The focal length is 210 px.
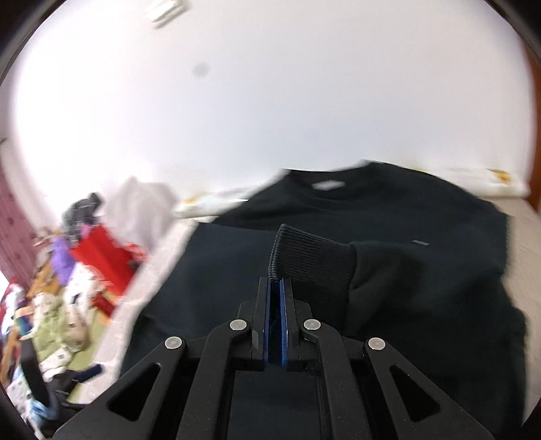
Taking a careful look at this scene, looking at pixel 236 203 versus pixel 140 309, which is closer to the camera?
pixel 140 309

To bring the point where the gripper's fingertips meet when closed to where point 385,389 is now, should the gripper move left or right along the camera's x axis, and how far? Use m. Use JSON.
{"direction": "right", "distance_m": 0.033}

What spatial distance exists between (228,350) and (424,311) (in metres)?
0.20

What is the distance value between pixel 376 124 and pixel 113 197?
1.940ft

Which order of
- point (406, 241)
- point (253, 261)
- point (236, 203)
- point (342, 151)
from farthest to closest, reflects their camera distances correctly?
point (236, 203) > point (342, 151) > point (253, 261) > point (406, 241)

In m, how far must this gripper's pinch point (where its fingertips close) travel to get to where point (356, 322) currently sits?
0.08

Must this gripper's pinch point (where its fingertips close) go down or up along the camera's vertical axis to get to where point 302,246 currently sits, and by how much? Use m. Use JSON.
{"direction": "up", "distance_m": 0.027}

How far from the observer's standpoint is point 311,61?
253 millimetres

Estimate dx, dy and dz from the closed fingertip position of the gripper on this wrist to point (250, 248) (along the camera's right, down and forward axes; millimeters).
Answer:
(-32, -10, 178)

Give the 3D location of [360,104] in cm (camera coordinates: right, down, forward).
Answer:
(15.2, -21.6, 28.8)

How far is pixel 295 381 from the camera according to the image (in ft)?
0.50

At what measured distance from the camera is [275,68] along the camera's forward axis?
27.4 centimetres

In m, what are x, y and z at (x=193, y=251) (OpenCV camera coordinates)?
(-0.134, 0.036, 0.340)

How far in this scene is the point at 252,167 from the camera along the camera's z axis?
0.43 m

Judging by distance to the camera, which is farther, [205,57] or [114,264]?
[114,264]

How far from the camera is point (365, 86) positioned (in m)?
0.26

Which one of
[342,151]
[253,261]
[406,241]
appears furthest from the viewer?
[342,151]

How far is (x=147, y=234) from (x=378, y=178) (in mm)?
552

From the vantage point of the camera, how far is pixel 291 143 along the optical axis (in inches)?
14.67

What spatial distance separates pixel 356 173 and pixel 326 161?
0.08 m

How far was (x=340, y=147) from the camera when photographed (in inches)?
13.93

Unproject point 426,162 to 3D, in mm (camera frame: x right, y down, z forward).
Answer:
(308, -135, 314)

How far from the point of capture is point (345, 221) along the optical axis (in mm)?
302

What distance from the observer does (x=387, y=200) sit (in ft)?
0.98

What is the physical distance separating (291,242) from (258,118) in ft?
1.03

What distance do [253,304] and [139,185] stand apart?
1.641 ft

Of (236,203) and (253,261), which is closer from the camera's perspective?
(253,261)
